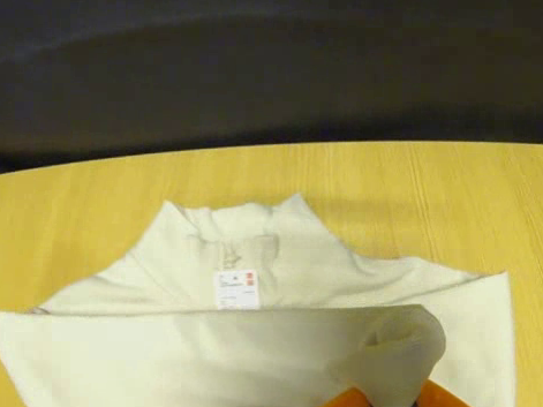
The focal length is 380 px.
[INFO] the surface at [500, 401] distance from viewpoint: 22.2 centimeters
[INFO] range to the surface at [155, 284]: 35.2 centimeters
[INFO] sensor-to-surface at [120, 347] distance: 31.4 centimeters
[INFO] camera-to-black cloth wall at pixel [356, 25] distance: 29.9 centimeters
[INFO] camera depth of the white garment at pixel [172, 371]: 29.2 centimeters
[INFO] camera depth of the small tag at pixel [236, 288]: 33.1 centimeters
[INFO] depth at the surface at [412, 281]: 30.7 centimeters
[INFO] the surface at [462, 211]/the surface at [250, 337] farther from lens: The surface at [462, 211]
